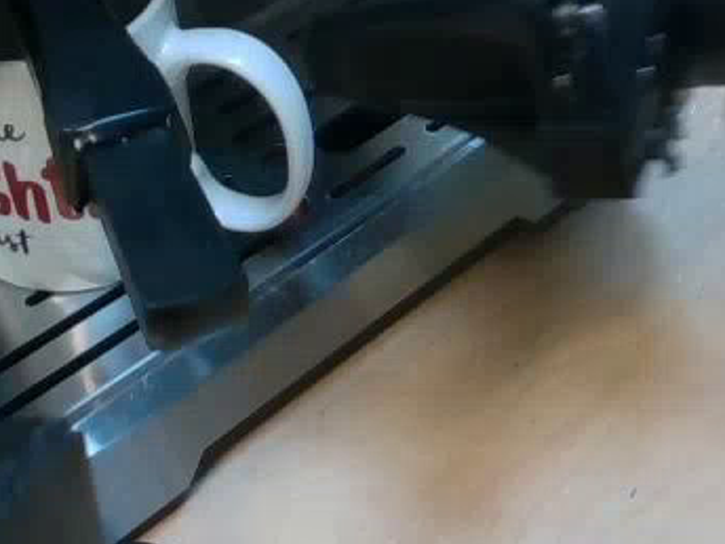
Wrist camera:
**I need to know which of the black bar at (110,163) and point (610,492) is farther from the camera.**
point (610,492)

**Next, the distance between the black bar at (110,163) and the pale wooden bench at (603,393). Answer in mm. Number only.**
247

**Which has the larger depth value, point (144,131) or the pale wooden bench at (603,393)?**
pale wooden bench at (603,393)

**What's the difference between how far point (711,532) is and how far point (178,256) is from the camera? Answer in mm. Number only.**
173

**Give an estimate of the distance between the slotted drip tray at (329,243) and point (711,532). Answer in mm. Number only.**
158

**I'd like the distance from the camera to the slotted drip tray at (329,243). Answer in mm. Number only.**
435

